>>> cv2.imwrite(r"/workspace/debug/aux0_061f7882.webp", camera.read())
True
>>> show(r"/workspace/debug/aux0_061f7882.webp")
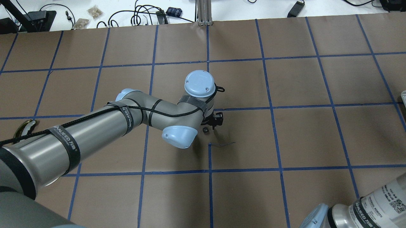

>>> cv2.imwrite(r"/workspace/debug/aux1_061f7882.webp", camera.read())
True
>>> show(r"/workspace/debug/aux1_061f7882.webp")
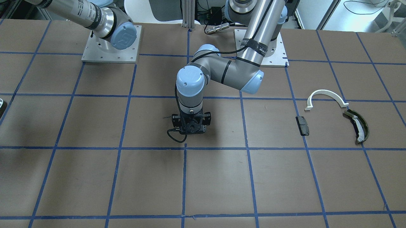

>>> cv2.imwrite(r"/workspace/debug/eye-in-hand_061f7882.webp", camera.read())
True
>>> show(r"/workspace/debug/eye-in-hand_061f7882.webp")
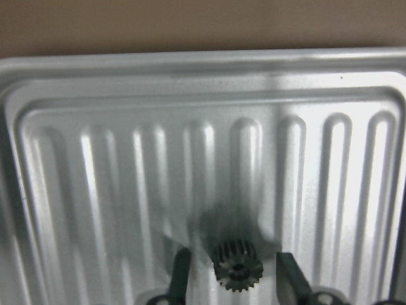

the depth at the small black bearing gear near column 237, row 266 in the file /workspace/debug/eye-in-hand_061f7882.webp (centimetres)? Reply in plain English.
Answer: 14.5 cm, roughly.
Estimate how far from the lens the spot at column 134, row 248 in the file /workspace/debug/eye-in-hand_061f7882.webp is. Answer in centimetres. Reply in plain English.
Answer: I'd say 14.9 cm.
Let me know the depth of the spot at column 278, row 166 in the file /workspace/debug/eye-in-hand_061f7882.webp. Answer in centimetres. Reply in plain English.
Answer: Approximately 14.4 cm.
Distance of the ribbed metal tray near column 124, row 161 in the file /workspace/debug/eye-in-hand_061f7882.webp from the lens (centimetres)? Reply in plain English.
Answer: It's roughly 13.8 cm from the lens.
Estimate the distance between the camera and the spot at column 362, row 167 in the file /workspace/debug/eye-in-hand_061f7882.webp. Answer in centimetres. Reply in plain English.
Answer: Depth: 14.8 cm.
